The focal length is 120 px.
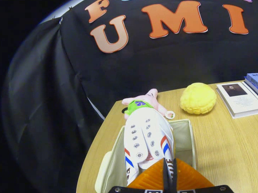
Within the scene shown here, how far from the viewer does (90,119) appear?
1091 millimetres

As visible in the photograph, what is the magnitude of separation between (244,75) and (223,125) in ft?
2.05

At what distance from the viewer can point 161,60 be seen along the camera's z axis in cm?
74.7

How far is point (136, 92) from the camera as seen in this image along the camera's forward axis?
0.95 meters

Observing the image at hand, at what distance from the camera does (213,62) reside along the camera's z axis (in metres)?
0.61

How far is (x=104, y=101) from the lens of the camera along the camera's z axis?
3.669ft

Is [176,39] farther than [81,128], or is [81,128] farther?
[81,128]

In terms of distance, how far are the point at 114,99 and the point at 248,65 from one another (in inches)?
45.88

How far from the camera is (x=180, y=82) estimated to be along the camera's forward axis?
0.78m

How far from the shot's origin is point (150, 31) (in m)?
0.66

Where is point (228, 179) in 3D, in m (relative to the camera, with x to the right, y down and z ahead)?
(0.239, 0.257, 0.145)

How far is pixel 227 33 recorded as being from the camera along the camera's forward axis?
1.493 feet

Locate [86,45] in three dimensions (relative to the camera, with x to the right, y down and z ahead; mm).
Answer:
(-411, -497, 867)

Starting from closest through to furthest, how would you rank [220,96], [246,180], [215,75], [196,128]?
[246,180]
[196,128]
[220,96]
[215,75]

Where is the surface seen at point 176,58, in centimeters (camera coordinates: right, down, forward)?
(29.3, -30.0, 70.1)

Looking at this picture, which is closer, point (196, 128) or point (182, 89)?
point (196, 128)

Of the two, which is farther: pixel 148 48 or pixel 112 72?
pixel 112 72

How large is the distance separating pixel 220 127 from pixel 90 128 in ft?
3.52

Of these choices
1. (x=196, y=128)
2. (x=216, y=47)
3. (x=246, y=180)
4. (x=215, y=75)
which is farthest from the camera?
(x=215, y=75)

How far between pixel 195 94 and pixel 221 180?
0.37 meters

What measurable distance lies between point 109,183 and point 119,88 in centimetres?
84.6

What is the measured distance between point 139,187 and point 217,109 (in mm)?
516

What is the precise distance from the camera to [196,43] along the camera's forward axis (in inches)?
23.39
